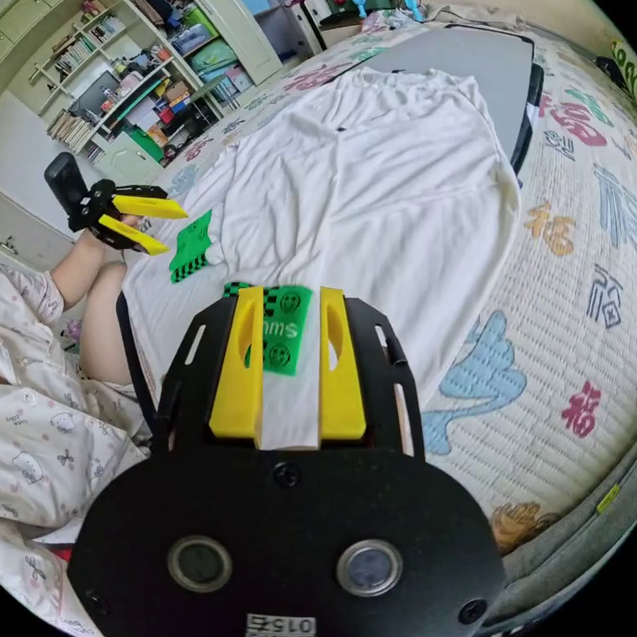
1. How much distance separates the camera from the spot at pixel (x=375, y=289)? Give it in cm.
25.3 cm
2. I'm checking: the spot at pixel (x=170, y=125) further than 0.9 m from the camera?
Yep
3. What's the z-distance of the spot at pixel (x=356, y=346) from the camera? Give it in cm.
8.8 cm
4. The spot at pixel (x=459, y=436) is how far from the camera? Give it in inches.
7.7 in
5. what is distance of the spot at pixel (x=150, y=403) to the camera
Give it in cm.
34.8 cm
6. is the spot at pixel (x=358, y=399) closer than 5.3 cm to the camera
Nope
